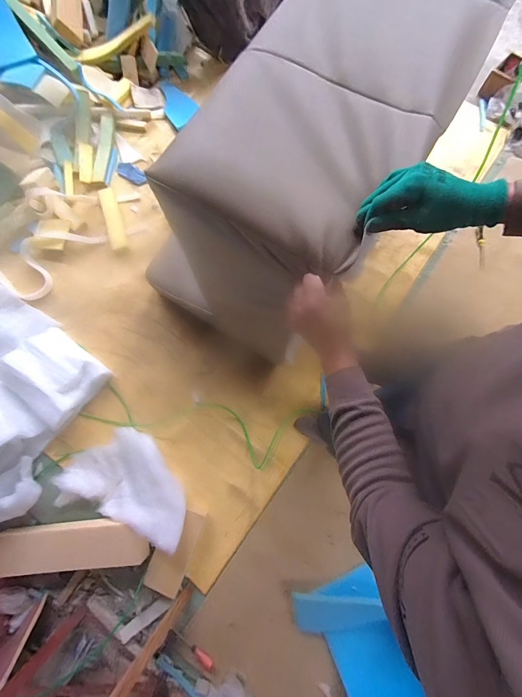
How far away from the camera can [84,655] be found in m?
0.995

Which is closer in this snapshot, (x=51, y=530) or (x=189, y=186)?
(x=189, y=186)

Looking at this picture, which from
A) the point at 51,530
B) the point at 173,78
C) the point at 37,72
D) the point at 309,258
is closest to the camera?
the point at 309,258

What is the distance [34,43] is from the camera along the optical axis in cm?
157.9

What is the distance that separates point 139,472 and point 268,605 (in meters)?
0.784

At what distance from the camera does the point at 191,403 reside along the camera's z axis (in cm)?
138.9

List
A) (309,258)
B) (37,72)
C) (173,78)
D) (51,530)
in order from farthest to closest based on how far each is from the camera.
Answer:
1. (173,78)
2. (37,72)
3. (51,530)
4. (309,258)

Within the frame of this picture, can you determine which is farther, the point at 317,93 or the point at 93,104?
the point at 93,104

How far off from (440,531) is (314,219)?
43.4 centimetres

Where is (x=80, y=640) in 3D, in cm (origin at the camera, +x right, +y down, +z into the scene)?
(-64.4, 103.9, 102.6)

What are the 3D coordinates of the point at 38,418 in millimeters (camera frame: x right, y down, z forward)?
(-956, 301, 1241)

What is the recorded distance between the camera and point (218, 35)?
1.786 m

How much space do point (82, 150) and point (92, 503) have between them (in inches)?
72.88

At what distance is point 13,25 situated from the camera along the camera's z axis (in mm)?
1537

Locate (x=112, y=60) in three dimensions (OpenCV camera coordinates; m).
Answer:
(-0.863, -1.672, 1.677)

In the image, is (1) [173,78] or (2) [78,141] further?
(1) [173,78]

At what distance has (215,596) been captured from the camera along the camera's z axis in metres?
1.200

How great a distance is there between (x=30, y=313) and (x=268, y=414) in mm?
1281

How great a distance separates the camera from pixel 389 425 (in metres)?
0.422

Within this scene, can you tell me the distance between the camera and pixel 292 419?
4.485ft

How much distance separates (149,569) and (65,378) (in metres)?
0.892

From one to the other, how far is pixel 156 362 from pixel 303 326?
113.2 cm

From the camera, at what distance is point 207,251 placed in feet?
2.113
